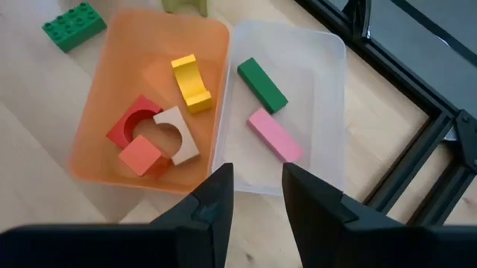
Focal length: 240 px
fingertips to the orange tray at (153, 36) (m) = 0.26
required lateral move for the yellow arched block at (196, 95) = left
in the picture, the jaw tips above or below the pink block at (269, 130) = below
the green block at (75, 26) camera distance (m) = 0.30
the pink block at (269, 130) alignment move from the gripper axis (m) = 0.03 right; 0.04 down
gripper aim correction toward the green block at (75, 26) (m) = 0.22 left; 0.08 up
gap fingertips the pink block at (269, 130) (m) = 0.19
